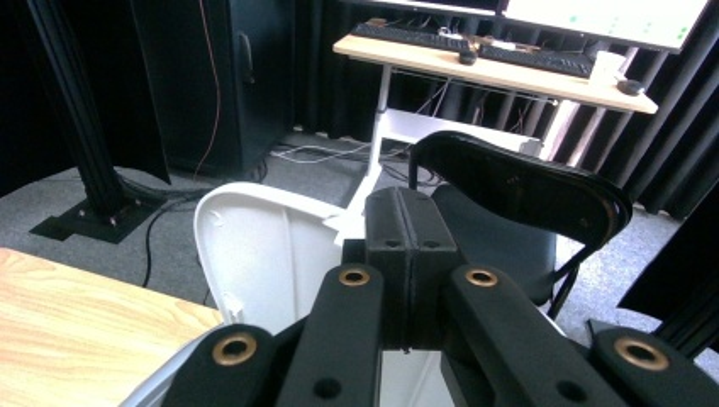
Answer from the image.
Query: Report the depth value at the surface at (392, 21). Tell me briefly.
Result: Roughly 1.6 m.
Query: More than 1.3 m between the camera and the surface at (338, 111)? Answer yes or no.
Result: Yes
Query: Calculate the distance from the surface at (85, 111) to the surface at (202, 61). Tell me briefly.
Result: Somewhere around 0.4 m.
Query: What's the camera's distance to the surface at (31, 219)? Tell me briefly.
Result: Roughly 1.4 m from the viewpoint.
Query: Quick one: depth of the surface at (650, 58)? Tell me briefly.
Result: Depth: 1.6 m.
